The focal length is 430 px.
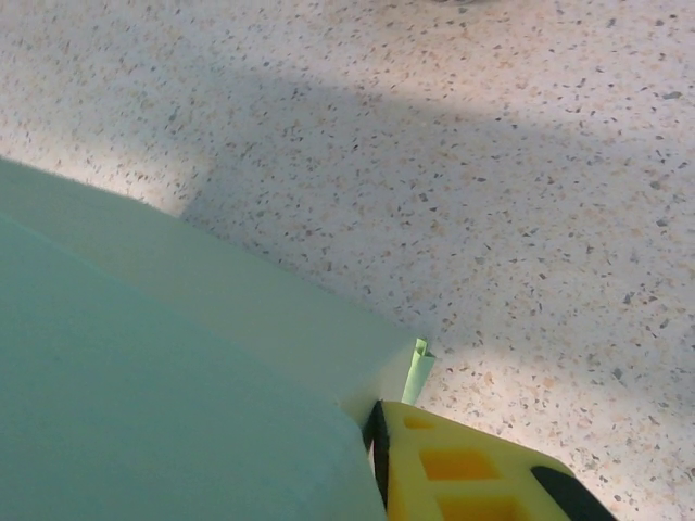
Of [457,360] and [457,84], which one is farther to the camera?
[457,84]

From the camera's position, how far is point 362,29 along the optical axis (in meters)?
0.23

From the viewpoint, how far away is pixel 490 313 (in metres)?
0.19

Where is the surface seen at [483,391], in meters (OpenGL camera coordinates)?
(0.058, -0.054, -0.182)

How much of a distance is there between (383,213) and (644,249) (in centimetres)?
11.5

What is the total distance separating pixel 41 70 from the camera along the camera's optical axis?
0.28 m

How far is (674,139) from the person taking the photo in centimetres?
18.7

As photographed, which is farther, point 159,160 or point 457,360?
point 159,160

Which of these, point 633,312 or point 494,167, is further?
point 494,167

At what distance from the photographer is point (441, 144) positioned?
0.21 metres

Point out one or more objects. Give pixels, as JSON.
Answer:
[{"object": "paper box", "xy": [217, 316]}]

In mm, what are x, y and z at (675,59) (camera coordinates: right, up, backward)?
(151, 95, -194)

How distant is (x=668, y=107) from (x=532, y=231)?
0.08m

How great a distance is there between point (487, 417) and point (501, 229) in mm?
83

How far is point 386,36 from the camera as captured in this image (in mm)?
228

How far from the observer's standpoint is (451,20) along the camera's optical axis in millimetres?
222

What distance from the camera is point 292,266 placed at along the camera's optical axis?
0.21 meters

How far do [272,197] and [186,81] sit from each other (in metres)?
0.10
